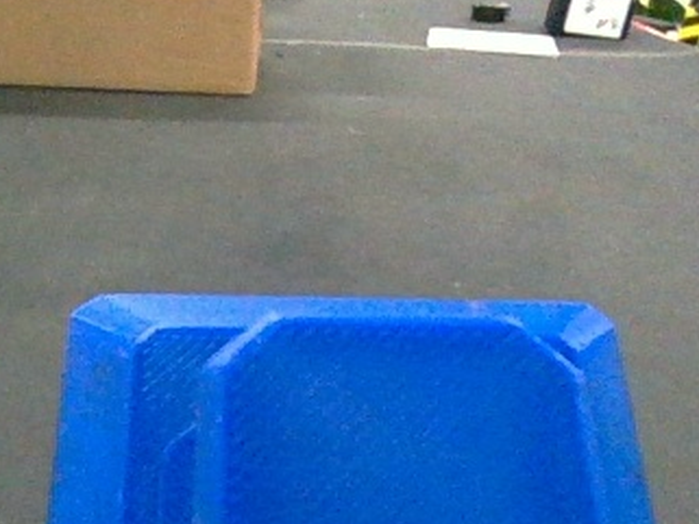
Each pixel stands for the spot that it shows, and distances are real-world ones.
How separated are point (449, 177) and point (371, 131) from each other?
162 mm

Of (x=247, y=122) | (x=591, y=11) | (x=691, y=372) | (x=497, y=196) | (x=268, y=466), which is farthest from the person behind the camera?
(x=591, y=11)

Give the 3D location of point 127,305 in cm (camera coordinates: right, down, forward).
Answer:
(-1.8, 0.3, 6.9)

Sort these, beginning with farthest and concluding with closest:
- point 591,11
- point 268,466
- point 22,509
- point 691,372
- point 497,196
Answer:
1. point 591,11
2. point 497,196
3. point 691,372
4. point 22,509
5. point 268,466

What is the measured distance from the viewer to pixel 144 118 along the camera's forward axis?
3.427 feet

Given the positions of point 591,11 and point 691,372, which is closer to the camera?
point 691,372

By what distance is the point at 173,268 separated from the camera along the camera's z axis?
68.6 cm

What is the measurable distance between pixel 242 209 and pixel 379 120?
0.348 meters

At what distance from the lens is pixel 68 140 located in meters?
0.956

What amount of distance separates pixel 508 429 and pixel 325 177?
33.29 inches

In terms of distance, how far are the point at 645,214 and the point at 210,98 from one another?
0.549 metres

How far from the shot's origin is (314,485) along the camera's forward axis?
0.202 ft

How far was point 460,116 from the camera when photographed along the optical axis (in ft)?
3.776

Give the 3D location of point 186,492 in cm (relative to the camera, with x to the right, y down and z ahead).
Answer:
(-1.1, 1.6, 6.0)

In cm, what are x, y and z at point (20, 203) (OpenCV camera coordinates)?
(-29.7, -5.5, 78.2)

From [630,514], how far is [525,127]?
3.592 feet

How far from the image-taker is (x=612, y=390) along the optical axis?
71mm

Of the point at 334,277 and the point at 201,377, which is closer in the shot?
the point at 201,377

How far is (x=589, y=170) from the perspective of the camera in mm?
994

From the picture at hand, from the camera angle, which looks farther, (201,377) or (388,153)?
(388,153)

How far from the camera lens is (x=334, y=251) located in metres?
0.741

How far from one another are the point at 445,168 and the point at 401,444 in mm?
911

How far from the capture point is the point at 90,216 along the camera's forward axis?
0.767 m
